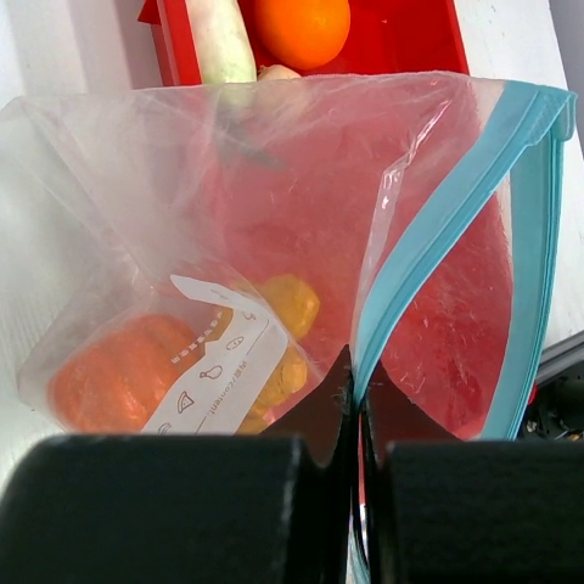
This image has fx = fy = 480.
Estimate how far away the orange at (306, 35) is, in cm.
38.7
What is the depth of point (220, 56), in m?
0.322
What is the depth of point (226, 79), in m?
0.325
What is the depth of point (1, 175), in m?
0.276
